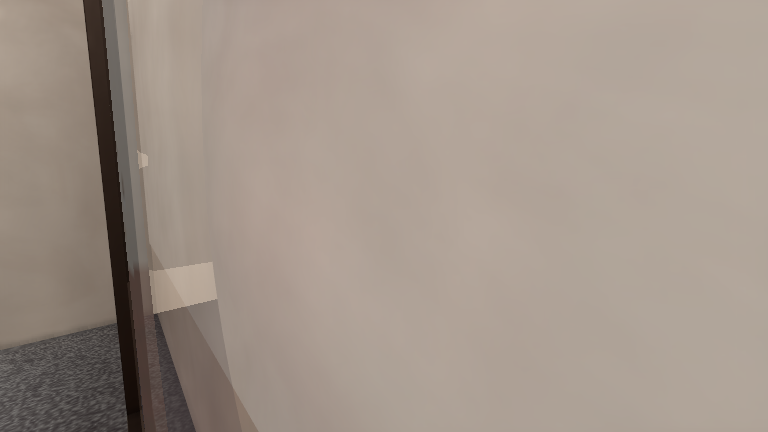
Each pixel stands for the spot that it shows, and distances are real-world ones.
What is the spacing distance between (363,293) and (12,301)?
2257 millimetres

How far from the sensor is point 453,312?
139 mm

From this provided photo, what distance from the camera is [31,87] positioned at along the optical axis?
144.4cm

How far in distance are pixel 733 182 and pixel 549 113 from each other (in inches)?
1.95

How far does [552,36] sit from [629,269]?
8.0 cm

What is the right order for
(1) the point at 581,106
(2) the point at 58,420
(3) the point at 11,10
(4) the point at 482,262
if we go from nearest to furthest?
(1) the point at 581,106
(4) the point at 482,262
(2) the point at 58,420
(3) the point at 11,10

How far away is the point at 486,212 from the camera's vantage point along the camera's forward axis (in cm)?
12.3

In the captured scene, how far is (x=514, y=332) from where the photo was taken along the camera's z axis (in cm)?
11.8

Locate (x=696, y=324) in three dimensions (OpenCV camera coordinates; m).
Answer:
(0.085, 0.029, 0.080)

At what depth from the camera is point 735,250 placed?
0.074m

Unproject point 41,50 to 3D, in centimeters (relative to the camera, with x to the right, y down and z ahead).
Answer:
(-169.1, -81.7, 145.5)

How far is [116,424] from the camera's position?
1.005 metres

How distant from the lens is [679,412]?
8.4cm

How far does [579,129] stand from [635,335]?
6.6 cm

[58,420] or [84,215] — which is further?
[84,215]

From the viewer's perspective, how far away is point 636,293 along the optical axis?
0.089 meters

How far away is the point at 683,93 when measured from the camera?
0.078m

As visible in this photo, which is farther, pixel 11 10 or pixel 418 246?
pixel 11 10

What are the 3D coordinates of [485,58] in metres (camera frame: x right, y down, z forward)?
(0.041, -0.063, 0.118)

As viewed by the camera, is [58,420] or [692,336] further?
[58,420]

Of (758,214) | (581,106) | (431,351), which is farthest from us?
(431,351)

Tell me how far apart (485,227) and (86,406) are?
64.79 inches

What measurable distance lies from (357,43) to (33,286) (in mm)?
2261
